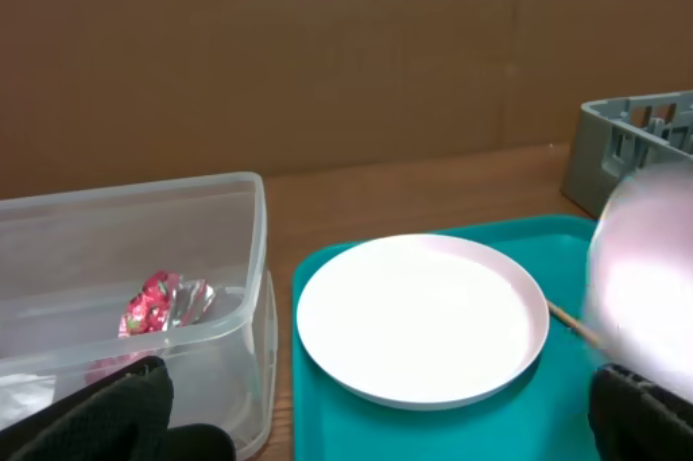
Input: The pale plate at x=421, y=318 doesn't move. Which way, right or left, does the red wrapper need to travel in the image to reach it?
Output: Right.
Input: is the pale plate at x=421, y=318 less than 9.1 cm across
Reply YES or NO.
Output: NO.
